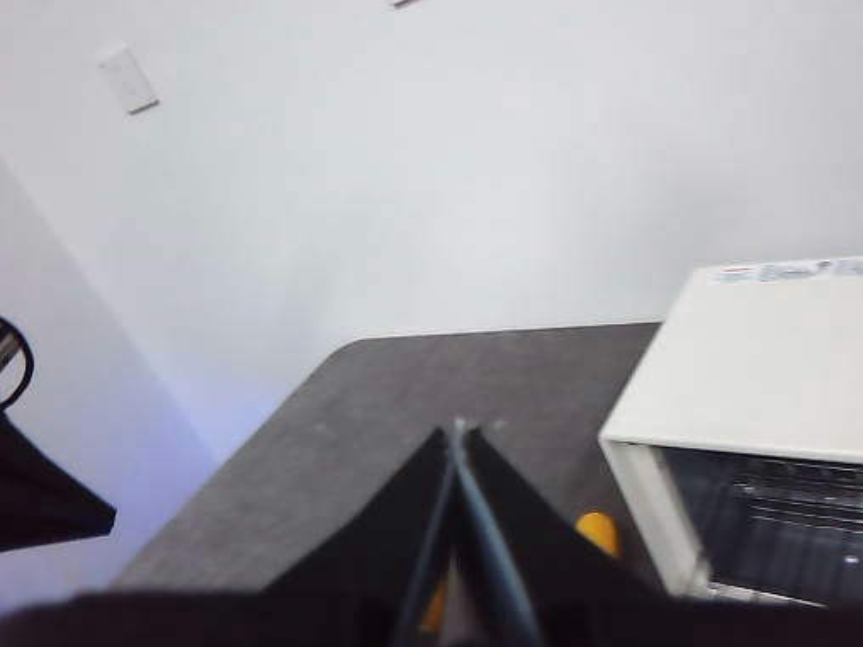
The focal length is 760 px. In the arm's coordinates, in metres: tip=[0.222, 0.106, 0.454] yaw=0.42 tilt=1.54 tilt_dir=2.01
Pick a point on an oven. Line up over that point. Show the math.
Oven: pixel (823, 384)
Spot straight below the gripper: below the picture
Error right in the picture ≈ 0.153 m
Error up in the picture ≈ 0.292 m
Picture right, in the arm's axes = (cos(yaw), sin(yaw)) = (cos(0.42), sin(0.42)) = (0.913, 0.408)
Picture up, in the arm's axes = (-sin(yaw), cos(yaw)) = (-0.408, 0.913)
Move = error right * picture right + error up * picture up = 0.153 * (0.913, 0.408) + 0.292 * (-0.408, 0.913) = (0.021, 0.329) m
Target = tip + move = (0.222, 0.106) + (0.021, 0.329) = (0.243, 0.435) m
Length of the move = sqrt(0.021^2 + 0.329^2) = 0.330 m
Already lined up (within 0.02 m)? 0.330 >= 0.02, so no
